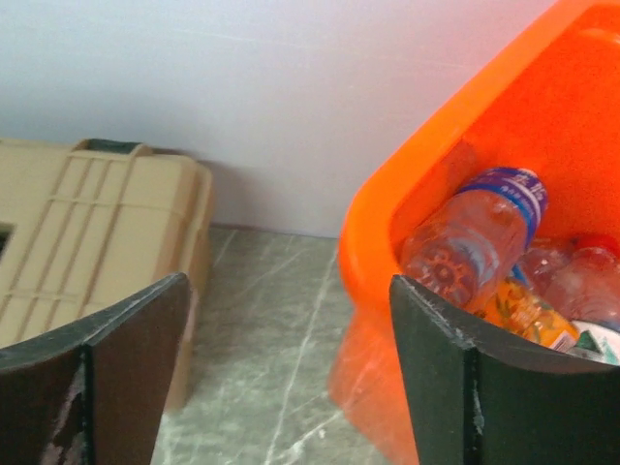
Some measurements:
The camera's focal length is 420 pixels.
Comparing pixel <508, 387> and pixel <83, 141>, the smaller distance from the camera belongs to pixel <508, 387>.
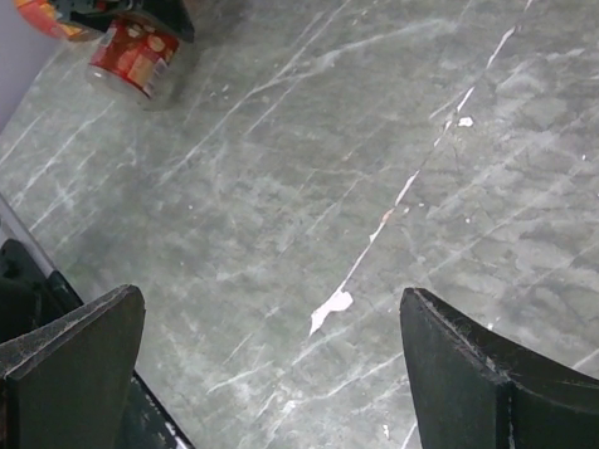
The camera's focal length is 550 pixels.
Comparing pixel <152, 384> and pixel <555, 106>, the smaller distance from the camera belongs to pixel <555, 106>.
